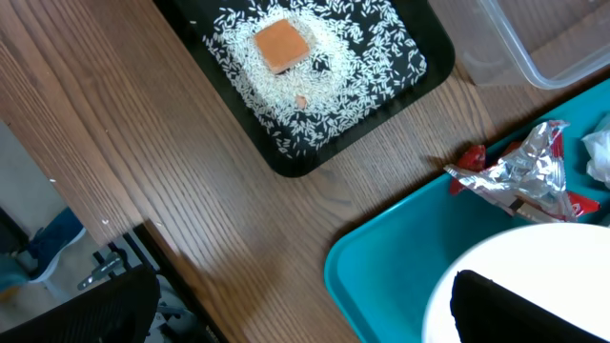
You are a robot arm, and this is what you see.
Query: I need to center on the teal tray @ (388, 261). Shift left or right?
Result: right
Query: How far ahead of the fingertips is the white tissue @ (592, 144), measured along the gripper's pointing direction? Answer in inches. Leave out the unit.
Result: 7.9
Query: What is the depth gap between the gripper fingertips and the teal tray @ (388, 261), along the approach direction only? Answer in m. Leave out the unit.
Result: 0.184
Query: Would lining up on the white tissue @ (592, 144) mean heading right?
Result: Yes.
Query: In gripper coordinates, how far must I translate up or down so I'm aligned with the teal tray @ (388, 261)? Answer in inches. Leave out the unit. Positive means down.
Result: 6.2
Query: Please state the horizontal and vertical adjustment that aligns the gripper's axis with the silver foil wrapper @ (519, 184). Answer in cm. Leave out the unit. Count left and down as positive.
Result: -19.9, 6.3
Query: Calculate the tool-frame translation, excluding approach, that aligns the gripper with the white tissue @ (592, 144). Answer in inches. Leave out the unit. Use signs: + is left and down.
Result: -10.6, 1.2
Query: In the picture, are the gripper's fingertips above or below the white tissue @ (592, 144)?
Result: Below.
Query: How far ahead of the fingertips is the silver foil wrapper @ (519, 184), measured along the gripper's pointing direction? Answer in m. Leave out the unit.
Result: 0.181
